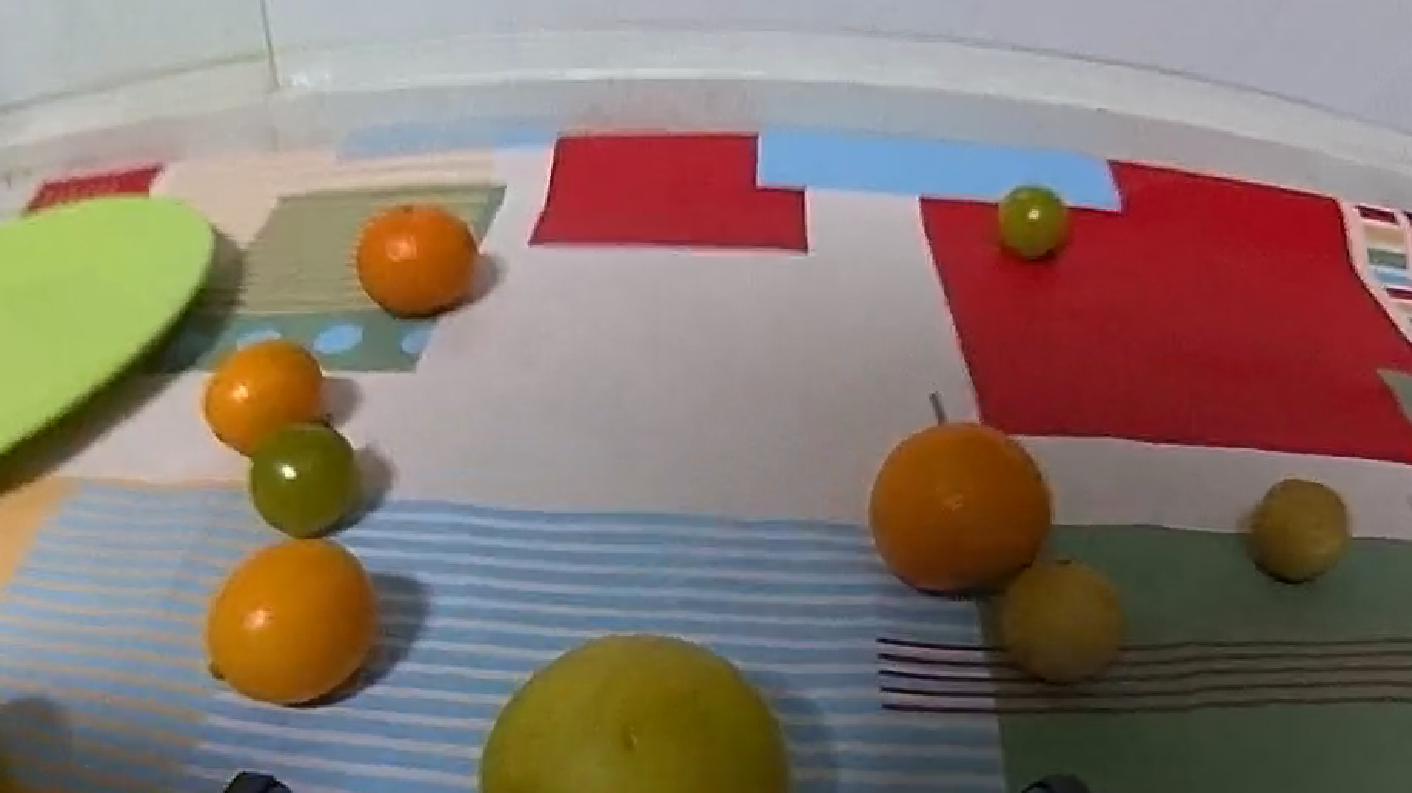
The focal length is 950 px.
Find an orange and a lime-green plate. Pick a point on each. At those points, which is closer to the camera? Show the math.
Orange: pixel (963, 501), depth ~ 18.9 cm
Lime-green plate: pixel (22, 321), depth ~ 32.1 cm
Compare the depths: 18.9 < 32.1
Closer: orange
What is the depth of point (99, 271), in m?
0.338
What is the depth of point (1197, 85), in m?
0.361
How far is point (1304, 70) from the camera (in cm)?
34.3
